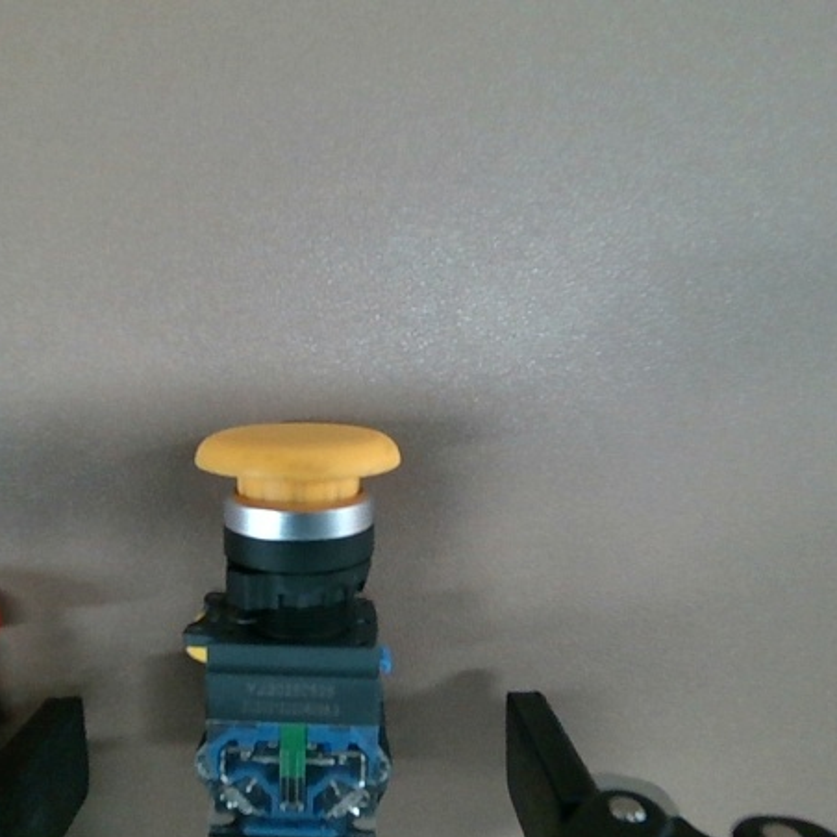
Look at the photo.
### What's the distance from the claw tips to the yellow button near (284, 463)?
64mm

